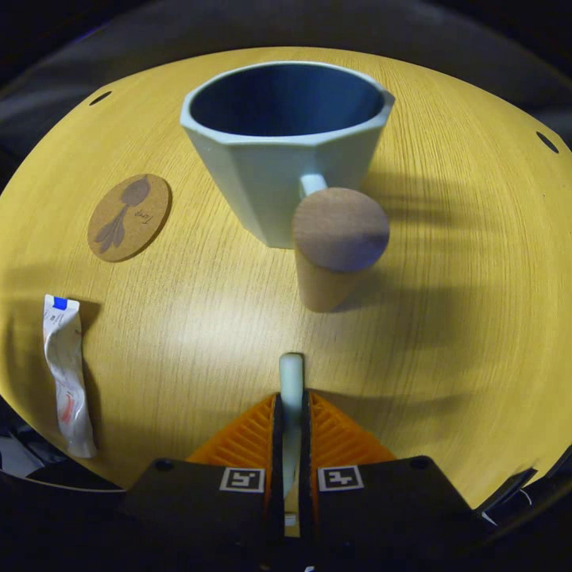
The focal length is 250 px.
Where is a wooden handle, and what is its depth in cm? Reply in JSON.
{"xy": [339, 221], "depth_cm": 5.1}
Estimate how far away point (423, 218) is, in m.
0.158
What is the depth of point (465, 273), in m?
0.150
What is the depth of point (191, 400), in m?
0.142
